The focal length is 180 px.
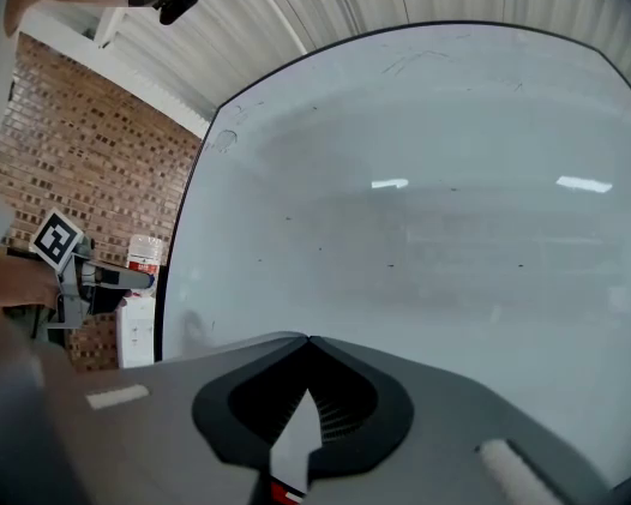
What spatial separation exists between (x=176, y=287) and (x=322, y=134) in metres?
0.441

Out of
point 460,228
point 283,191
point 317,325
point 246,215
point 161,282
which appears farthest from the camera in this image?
point 161,282

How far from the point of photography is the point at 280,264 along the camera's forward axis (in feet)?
0.758

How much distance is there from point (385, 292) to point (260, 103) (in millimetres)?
480

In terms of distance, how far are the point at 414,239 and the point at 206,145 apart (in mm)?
587

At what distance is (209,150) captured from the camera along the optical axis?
1.389 ft

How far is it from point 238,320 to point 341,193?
0.227 metres

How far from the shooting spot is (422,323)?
0.478 ft

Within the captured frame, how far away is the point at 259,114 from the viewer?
342 millimetres

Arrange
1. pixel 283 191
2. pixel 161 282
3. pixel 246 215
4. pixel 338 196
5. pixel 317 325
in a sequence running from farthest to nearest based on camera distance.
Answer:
1. pixel 161 282
2. pixel 246 215
3. pixel 283 191
4. pixel 338 196
5. pixel 317 325

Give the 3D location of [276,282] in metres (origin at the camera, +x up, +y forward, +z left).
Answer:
(-0.039, 0.228, 0.050)

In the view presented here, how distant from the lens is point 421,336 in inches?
5.64

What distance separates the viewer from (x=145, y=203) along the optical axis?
1114 mm

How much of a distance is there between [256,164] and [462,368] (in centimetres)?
39.8

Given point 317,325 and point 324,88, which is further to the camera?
point 324,88

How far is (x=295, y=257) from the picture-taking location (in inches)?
8.76

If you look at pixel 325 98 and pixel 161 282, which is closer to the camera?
pixel 325 98

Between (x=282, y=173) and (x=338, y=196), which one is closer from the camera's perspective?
(x=338, y=196)

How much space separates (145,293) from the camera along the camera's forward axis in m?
0.951

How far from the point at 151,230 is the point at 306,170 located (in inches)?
64.29

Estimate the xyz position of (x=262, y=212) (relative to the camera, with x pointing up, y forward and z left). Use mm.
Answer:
(61, 267, 81)

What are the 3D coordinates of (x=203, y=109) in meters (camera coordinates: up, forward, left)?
(1.560, 1.470, 1.208)

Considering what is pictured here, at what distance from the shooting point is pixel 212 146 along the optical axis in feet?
1.374
